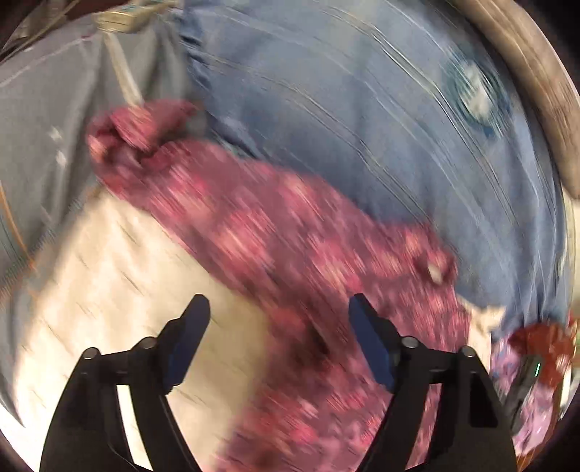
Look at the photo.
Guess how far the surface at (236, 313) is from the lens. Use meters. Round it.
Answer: 0.18
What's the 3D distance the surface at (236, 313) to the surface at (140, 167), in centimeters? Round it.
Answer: 18
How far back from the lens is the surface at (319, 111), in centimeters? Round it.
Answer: 21
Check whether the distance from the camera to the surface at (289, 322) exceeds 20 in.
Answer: nope
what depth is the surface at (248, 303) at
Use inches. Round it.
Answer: 7
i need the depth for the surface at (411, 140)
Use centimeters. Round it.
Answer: 21
